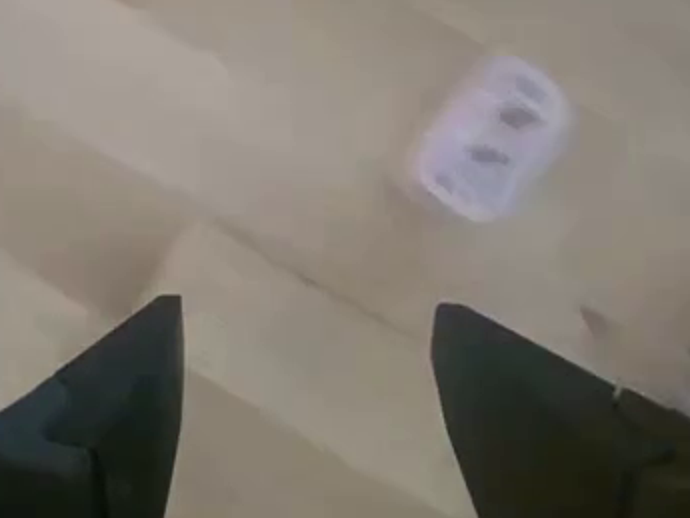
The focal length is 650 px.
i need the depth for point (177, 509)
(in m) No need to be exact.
Close to 0.21m.
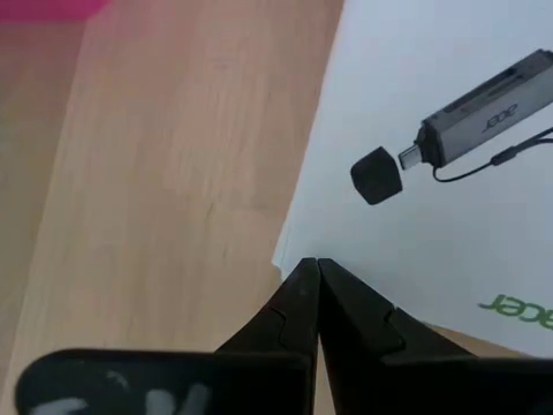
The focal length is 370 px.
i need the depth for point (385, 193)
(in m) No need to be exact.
Close to 0.10m.
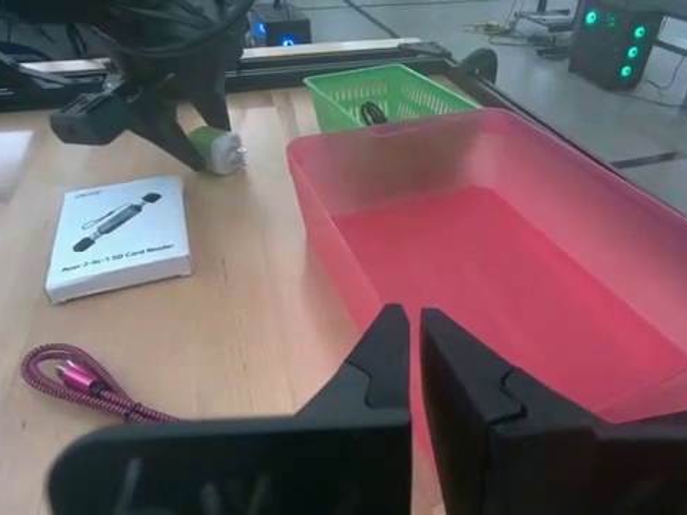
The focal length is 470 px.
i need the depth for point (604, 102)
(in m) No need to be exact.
Close to 2.78m.
